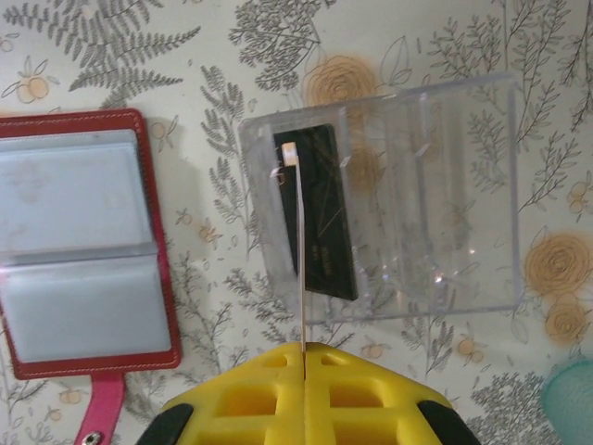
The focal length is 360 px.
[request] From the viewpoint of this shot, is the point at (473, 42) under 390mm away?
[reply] yep
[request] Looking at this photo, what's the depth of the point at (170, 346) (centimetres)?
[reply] 22.4cm
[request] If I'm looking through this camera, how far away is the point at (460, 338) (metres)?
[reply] 0.236m
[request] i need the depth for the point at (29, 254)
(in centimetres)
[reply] 20.6cm
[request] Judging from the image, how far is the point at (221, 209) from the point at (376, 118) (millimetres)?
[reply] 103mm
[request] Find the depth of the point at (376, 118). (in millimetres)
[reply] 203mm
